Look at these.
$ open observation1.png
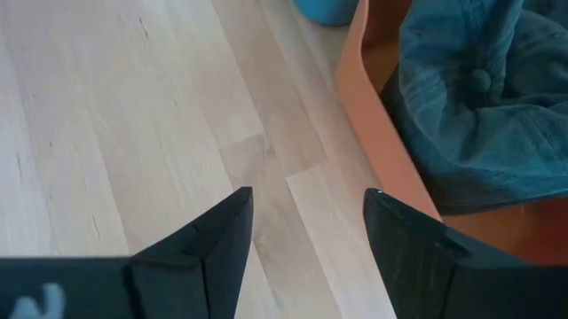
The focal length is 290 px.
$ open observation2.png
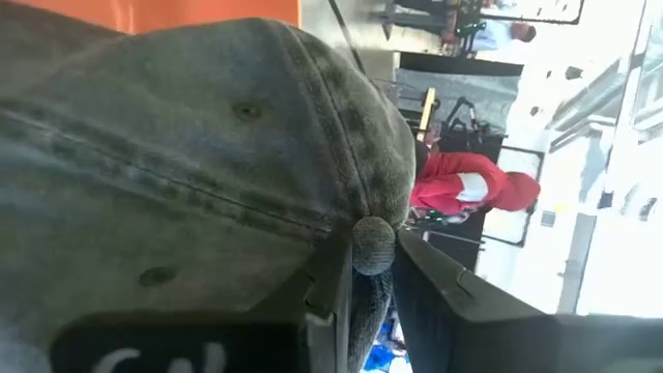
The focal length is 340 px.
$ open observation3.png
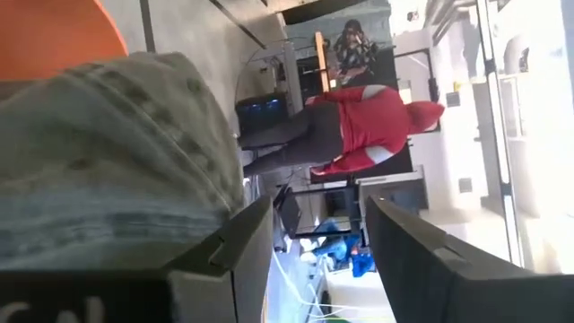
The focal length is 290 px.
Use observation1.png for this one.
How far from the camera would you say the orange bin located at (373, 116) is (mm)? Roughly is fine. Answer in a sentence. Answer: Measured from the camera, the orange bin located at (373, 116) is 232 millimeters away.
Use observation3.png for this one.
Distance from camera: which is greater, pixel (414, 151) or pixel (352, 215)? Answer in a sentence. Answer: Measured from the camera, the farther of pixel (414, 151) and pixel (352, 215) is pixel (414, 151).
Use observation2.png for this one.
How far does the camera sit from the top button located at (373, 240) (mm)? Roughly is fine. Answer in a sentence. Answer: The camera sees the top button located at (373, 240) at a depth of 97 millimeters.
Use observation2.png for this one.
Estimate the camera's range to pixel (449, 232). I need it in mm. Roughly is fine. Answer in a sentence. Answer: The camera is separated from pixel (449, 232) by 3496 millimeters.
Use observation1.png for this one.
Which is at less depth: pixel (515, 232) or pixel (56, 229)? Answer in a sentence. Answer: Of pixel (515, 232) and pixel (56, 229), the lower depth value goes to pixel (56, 229).
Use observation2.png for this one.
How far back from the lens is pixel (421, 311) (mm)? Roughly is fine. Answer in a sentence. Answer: Pixel (421, 311) lies at roughly 71 millimeters from the camera.
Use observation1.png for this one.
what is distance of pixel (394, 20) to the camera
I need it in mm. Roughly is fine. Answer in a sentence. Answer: Pixel (394, 20) is at a depth of 280 millimeters.
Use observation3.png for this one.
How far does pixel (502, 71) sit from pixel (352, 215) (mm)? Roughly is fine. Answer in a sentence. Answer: The straight-line distance between pixel (352, 215) and pixel (502, 71) is 2252 millimeters.
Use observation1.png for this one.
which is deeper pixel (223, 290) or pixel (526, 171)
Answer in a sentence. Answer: Of the two, pixel (223, 290) and pixel (526, 171), the farther is pixel (526, 171).
